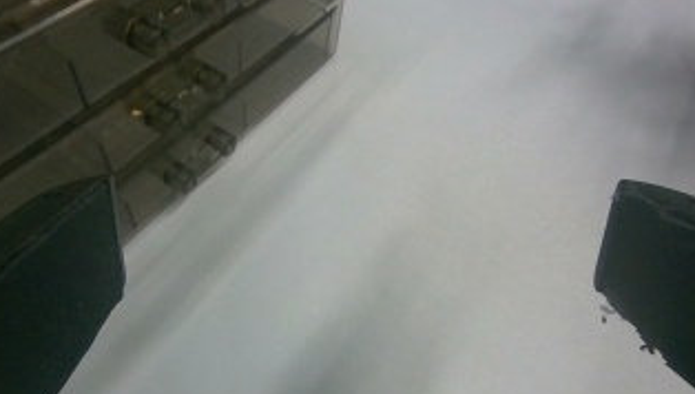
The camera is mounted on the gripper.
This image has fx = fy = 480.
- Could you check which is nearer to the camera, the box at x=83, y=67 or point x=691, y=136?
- The box at x=83, y=67
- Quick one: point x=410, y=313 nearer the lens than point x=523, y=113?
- Yes
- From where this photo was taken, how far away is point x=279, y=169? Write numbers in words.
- Twenty-three centimetres
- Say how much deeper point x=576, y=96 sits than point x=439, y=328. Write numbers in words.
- Ten centimetres
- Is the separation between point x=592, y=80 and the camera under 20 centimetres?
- No
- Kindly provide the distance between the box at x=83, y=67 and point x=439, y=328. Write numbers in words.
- Sixteen centimetres
